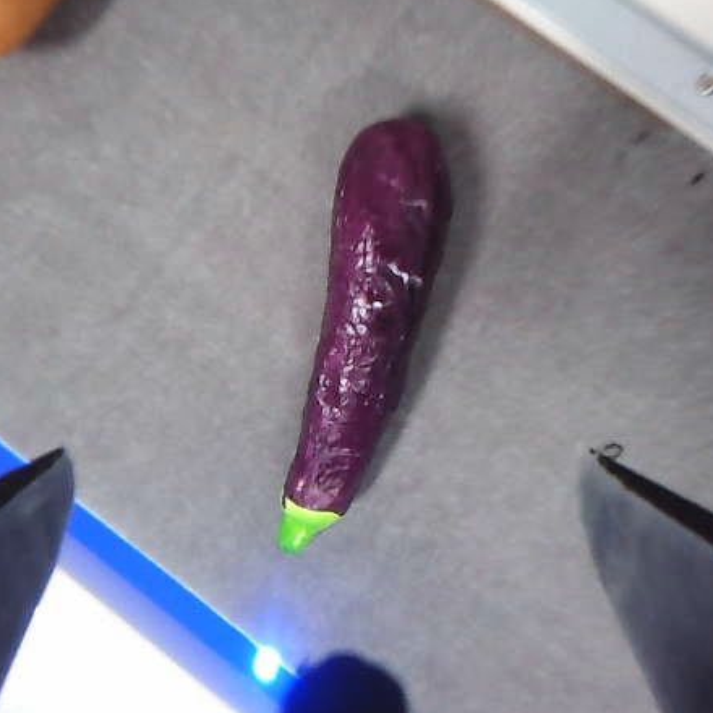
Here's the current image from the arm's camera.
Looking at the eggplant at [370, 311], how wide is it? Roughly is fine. 3 centimetres.
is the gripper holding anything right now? No, the fingers are open with nothing gripped between them.
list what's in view eggplant, gripper fingers, grey surface, blue-edged white object, blue light, part of an orange object, pale edge at top right
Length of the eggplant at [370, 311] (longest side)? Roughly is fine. 16 centimetres.
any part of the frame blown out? Yes, the bottom-left area is overexposed to near white.
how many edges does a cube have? 12 edges
